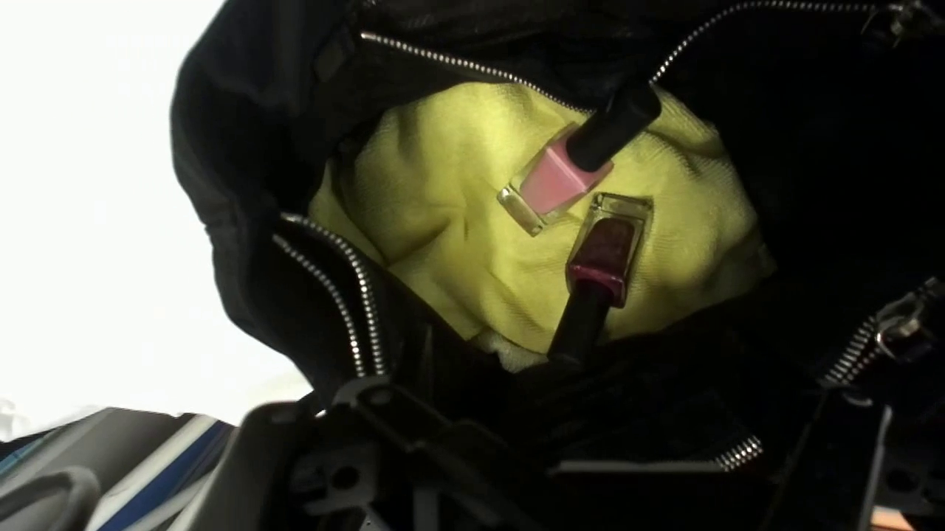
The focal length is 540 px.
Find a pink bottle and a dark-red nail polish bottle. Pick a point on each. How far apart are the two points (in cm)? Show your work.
Pink bottle: at (561, 177), depth ≈ 22.7 cm
Dark-red nail polish bottle: at (605, 251), depth ≈ 23.2 cm
Offset in the image plane ≈ 3.7 cm
Depth offset = 23.2 − 22.7 = 0.5 cm
Total distance = √(offset in the image plane² + depth offset²) = √(3.7² + 0.5²) = 3.7 cm
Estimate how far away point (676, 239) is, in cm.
24.4
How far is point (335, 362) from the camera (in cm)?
17.2
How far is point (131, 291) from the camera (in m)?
0.425
